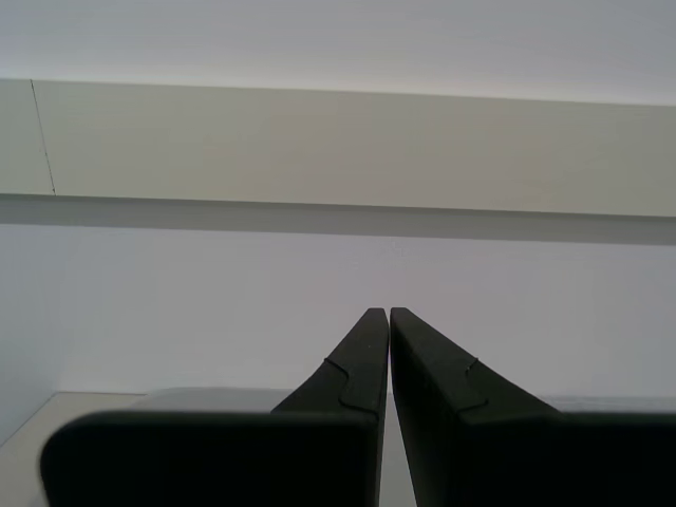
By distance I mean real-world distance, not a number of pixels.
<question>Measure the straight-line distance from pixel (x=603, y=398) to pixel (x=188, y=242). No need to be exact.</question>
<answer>644 mm.</answer>
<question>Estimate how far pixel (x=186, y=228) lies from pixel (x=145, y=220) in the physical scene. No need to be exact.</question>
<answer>52 mm.</answer>
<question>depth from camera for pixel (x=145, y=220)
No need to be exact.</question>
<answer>526 mm.</answer>
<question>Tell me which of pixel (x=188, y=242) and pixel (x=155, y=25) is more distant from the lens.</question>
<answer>Pixel (x=188, y=242).</answer>
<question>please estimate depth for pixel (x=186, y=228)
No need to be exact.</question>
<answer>530 mm.</answer>
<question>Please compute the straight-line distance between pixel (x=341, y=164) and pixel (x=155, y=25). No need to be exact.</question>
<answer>244 mm.</answer>
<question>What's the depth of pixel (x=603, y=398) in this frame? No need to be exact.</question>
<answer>623 mm.</answer>
